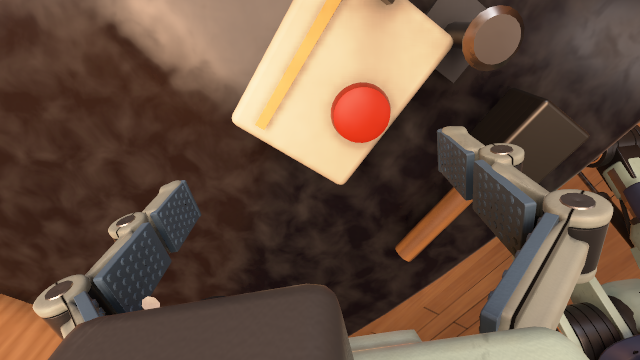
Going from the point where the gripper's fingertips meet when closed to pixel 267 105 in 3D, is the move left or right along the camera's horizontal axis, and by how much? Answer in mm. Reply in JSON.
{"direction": "left", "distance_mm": 45}

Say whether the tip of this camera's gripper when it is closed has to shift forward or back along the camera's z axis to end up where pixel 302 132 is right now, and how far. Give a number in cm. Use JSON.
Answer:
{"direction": "forward", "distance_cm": 13.8}

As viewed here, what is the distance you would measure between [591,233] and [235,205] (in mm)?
386

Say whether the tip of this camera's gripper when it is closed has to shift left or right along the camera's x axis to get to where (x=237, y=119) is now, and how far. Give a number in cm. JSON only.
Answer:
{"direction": "left", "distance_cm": 7.6}

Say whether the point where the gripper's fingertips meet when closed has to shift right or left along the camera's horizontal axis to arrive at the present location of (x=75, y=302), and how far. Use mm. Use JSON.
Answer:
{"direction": "left", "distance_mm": 74}

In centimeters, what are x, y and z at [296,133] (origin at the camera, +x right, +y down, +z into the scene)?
(-2.4, -4.7, 31.1)

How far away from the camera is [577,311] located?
57.5 cm

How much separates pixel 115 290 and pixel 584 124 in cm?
48.3

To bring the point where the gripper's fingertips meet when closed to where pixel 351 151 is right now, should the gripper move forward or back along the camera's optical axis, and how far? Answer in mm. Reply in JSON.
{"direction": "forward", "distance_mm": 148}

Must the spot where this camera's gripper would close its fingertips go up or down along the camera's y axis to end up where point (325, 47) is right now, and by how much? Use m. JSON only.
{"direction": "up", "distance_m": 0.115}

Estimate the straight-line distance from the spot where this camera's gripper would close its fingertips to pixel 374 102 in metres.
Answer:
0.141

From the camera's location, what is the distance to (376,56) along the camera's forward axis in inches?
10.93

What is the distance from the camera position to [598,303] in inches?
22.49

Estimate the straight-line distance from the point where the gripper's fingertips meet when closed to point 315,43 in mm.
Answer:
151

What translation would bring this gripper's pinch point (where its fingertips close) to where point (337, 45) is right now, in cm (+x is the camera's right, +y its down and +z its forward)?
(2.0, -11.6, 10.1)

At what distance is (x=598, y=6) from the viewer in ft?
1.029

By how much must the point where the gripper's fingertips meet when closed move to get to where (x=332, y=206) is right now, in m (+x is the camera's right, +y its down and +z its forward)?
(0.022, 0.039, 0.251)

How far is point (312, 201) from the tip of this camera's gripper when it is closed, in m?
0.249

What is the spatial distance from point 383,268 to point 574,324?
0.389m

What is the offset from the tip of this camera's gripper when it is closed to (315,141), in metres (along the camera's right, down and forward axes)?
(0.000, -0.036, 0.143)
